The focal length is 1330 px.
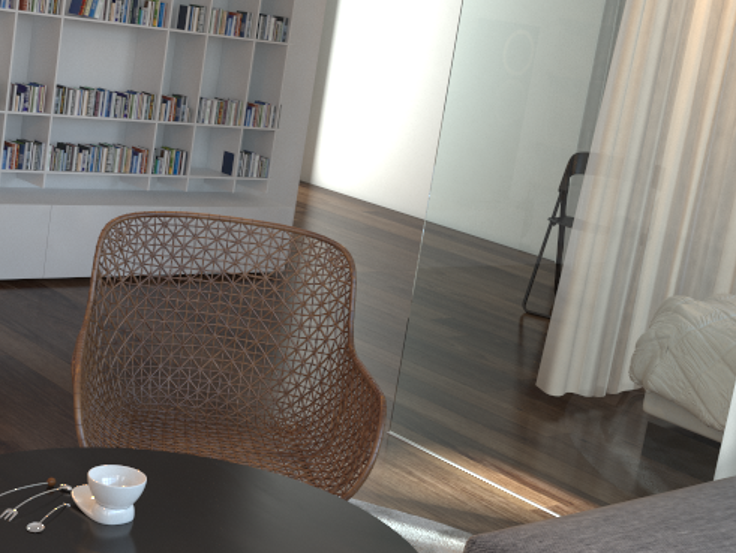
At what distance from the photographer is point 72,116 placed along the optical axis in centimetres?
542

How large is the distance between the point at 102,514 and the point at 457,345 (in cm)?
208

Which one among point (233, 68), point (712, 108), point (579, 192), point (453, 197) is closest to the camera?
point (712, 108)

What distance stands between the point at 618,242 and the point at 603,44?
1.75 feet

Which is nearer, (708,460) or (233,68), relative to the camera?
(708,460)

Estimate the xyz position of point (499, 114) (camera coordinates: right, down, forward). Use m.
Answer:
(0.38, -0.47, 3.85)

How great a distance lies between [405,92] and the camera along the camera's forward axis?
28.7 feet

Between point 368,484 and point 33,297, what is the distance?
198 cm

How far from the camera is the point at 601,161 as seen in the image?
11.8 ft

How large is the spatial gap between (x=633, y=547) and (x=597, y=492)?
4.05 feet

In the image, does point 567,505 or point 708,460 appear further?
point 567,505

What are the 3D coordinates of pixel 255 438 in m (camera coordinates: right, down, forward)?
(-0.29, 0.41, 3.39)

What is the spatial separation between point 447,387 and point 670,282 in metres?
0.85

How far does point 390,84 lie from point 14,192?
3.88m

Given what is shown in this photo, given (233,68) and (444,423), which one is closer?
(444,423)

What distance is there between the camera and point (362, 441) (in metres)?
3.08

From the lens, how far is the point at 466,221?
3.95 meters

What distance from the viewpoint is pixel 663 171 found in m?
3.46

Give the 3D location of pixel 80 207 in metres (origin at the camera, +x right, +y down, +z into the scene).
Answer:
(-1.18, -0.28, 5.40)

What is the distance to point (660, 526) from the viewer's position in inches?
100

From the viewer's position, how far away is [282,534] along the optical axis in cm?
211

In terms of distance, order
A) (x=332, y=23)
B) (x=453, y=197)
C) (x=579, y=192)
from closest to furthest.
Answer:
(x=579, y=192), (x=453, y=197), (x=332, y=23)

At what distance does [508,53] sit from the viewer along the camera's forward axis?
3.82m
